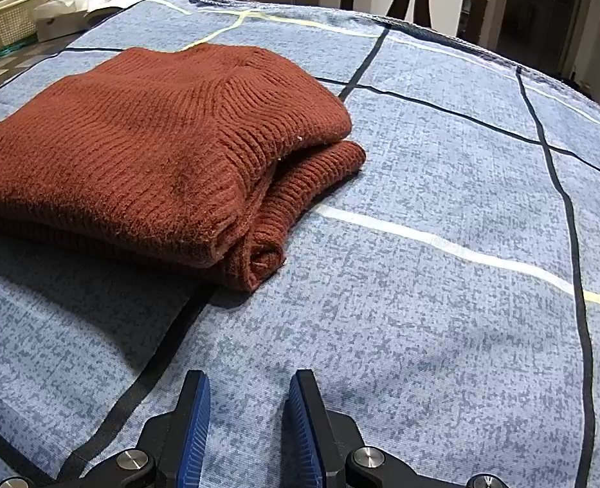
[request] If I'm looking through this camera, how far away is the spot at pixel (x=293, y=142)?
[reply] 16.1 cm
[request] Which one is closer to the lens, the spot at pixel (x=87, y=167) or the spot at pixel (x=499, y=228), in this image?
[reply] the spot at pixel (x=87, y=167)
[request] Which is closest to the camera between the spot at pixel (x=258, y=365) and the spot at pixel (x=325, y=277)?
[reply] the spot at pixel (x=258, y=365)
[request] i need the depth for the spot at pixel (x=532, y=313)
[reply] 15.1 cm
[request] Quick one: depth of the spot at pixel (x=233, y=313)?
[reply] 14.0 cm
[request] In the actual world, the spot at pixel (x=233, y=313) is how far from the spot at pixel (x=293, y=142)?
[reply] 7.3 cm
